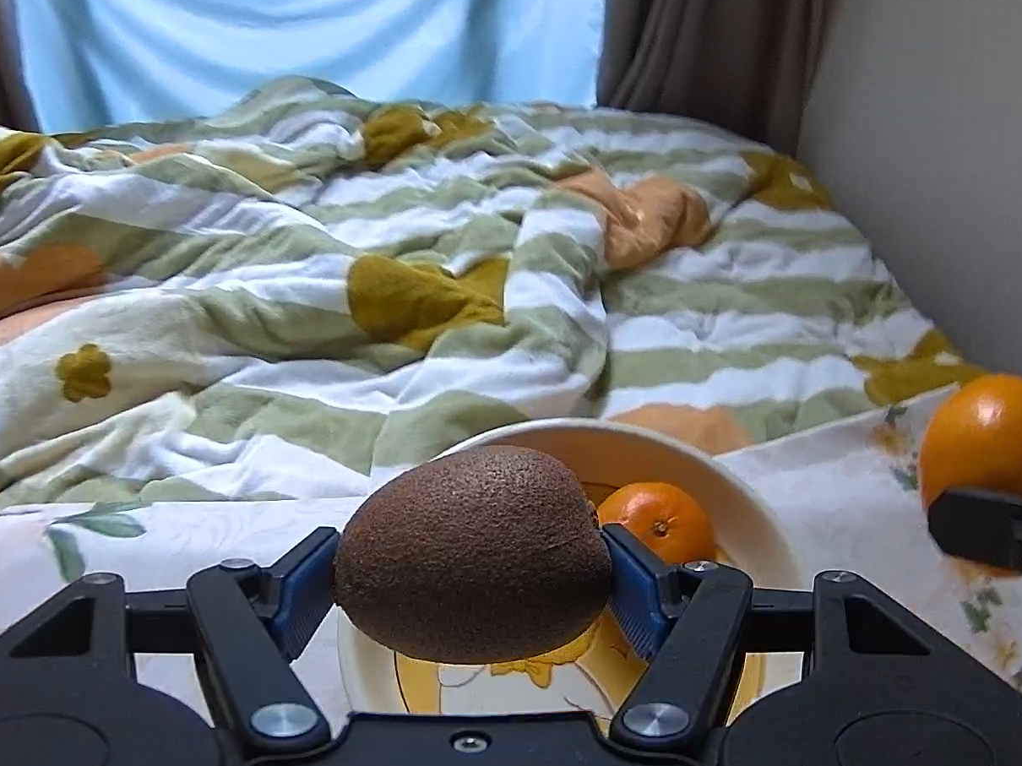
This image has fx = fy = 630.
Which direction would be a mistaken instruction for sliding from the kiwi over to the orange @ (655,513) in this image, right or left?

Left.

Which way would a fan aimed from the kiwi at the orange @ (655,513) push the air, right or left as seen by the camera?

Right.

